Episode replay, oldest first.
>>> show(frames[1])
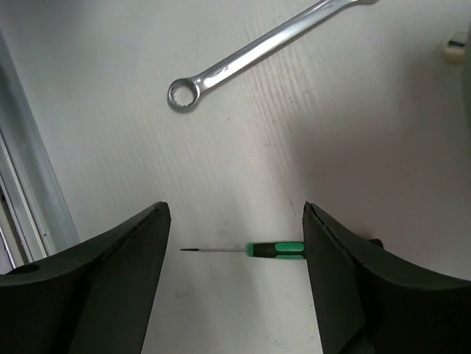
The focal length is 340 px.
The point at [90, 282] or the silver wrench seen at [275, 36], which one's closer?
the point at [90, 282]
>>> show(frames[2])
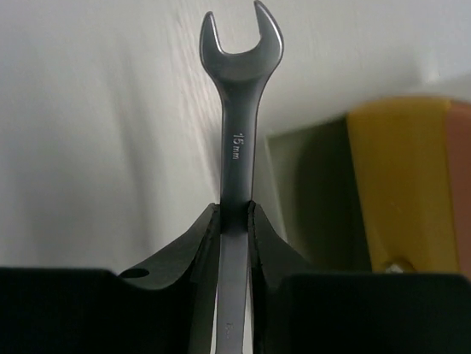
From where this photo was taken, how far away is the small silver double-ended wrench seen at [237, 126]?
~12.9 centimetres
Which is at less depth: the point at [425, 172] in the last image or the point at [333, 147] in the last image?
the point at [425, 172] in the last image
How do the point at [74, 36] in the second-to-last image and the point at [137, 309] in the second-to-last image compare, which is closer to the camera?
the point at [137, 309] in the second-to-last image
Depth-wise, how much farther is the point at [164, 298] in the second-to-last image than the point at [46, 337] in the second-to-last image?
~18.6 centimetres
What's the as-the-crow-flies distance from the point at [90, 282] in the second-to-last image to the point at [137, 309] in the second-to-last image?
~3.9 centimetres
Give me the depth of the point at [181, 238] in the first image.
~24.9 centimetres
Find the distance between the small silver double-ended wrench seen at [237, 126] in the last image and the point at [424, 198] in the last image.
~12.4 centimetres
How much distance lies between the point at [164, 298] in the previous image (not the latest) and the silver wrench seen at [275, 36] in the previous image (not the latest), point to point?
~21.1 centimetres
